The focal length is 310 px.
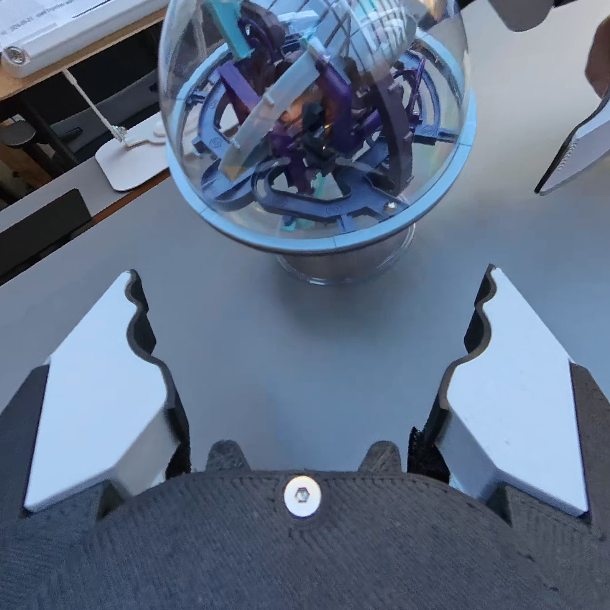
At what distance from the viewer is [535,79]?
270mm

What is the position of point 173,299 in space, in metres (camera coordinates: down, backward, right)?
(-0.007, -0.251, -0.105)

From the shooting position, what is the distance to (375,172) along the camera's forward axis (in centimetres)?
13.5

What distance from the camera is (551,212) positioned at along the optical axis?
198 millimetres

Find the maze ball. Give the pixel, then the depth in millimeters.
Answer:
(316, 104), 114 millimeters

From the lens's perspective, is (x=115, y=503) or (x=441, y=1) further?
(x=441, y=1)

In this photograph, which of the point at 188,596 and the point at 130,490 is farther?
the point at 130,490

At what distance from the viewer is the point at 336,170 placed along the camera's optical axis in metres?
0.133

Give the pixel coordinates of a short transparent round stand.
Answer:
[344,266]

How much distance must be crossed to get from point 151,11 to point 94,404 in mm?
358

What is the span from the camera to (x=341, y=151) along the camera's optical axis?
0.128 metres

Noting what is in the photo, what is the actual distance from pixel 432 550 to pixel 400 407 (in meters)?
0.125

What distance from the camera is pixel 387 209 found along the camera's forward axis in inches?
5.59

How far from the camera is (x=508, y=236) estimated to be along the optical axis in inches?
7.82

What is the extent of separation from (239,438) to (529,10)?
1.053ft

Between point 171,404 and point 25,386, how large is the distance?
0.037 m

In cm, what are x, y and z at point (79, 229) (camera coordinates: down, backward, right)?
(-8.9, -35.0, -25.4)

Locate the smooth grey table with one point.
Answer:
[302, 371]

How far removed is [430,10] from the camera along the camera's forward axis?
11.5 centimetres

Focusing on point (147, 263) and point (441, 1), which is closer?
point (441, 1)
